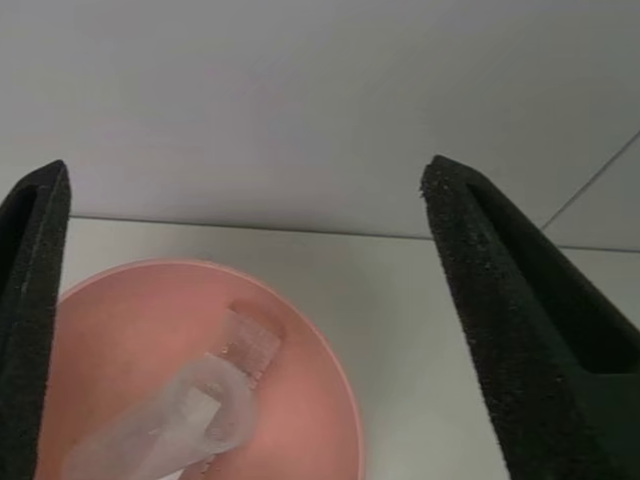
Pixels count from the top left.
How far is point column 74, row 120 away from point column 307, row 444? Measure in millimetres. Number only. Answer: 185
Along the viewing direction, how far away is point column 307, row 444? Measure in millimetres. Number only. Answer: 295
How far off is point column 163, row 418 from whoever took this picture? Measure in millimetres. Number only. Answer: 299
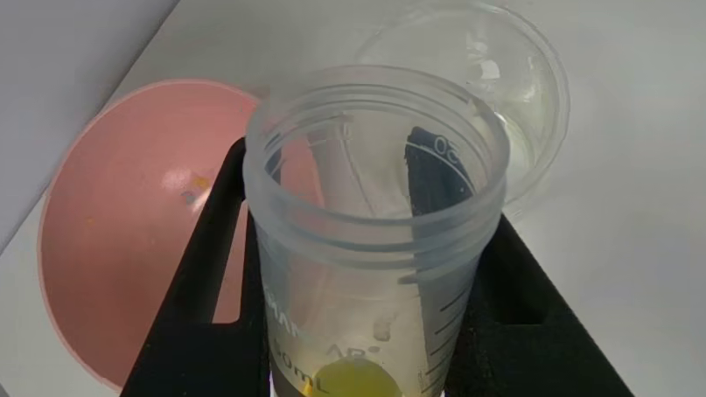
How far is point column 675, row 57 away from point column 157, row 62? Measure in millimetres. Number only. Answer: 296
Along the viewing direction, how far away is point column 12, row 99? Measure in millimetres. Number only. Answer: 303
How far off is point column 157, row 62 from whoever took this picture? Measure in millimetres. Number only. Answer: 357
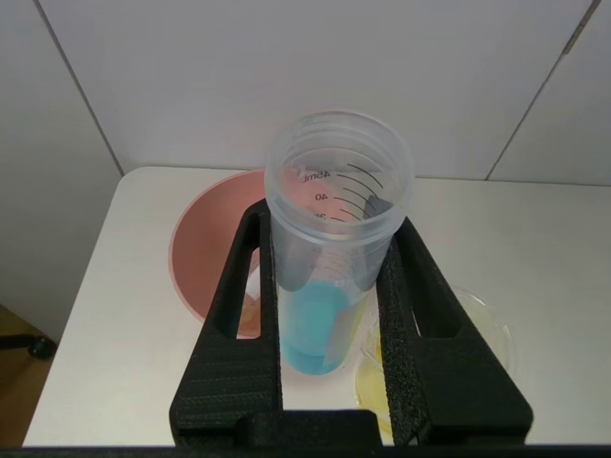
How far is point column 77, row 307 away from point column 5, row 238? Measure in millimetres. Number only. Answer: 340
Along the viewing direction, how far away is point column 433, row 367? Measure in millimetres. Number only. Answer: 73
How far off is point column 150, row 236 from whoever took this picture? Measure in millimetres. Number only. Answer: 404
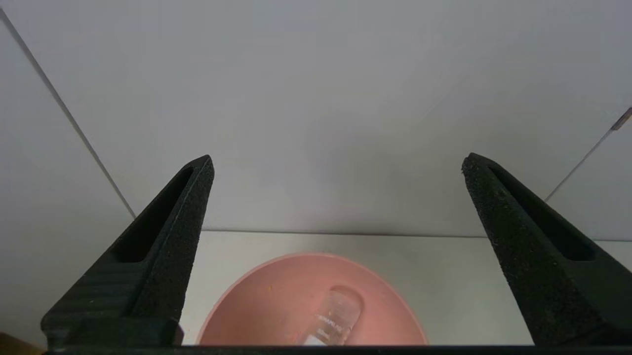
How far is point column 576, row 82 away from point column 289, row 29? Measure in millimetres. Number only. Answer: 193
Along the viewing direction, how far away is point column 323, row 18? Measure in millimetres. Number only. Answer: 179
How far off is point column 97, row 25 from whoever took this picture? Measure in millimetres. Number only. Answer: 180
